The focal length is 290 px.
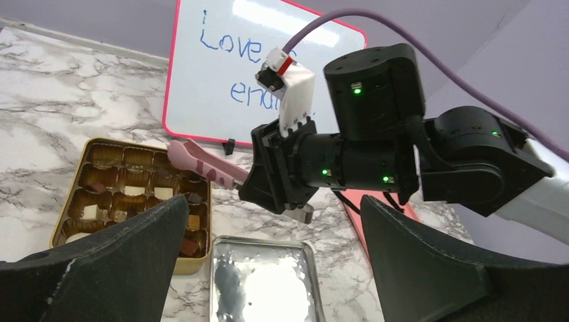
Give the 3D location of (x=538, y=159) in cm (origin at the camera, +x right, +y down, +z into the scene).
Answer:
(18.8, -0.4, 21.5)

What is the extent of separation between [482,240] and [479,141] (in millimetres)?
771

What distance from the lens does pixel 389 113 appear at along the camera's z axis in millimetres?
225

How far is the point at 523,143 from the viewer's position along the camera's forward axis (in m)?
0.233

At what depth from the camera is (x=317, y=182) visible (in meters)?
0.297

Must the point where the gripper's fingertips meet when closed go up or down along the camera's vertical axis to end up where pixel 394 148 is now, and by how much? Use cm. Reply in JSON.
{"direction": "up", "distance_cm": 3.2}

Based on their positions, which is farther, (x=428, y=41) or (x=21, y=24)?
(x=428, y=41)

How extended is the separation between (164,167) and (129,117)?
0.149m

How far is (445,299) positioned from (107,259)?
9.1 cm

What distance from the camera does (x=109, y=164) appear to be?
1.437ft

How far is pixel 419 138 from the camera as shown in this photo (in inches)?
8.67

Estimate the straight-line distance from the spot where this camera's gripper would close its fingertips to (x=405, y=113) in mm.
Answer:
137

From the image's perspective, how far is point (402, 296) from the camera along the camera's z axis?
0.320ft

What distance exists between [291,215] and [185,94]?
1.042 feet

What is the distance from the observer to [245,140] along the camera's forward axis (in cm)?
59.6

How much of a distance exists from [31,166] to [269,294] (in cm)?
39.4

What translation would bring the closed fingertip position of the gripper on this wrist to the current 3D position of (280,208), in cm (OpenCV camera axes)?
(0.0, 3.0, 17.5)

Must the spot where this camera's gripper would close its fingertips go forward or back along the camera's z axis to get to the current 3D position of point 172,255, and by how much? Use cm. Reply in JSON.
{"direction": "back", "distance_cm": 2.2}

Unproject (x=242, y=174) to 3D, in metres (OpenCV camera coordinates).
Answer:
(-0.060, 0.014, 0.392)

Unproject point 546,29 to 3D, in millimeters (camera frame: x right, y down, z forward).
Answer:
(677, -352, 752)

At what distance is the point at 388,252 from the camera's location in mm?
109

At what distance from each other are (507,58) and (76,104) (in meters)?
1.069

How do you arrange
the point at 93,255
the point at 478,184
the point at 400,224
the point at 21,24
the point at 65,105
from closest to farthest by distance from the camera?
the point at 93,255
the point at 400,224
the point at 478,184
the point at 65,105
the point at 21,24

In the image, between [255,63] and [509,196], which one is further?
[255,63]

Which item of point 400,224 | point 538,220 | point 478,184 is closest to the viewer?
point 400,224

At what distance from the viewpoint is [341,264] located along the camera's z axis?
0.555 m

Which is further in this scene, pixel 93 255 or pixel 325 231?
pixel 325 231
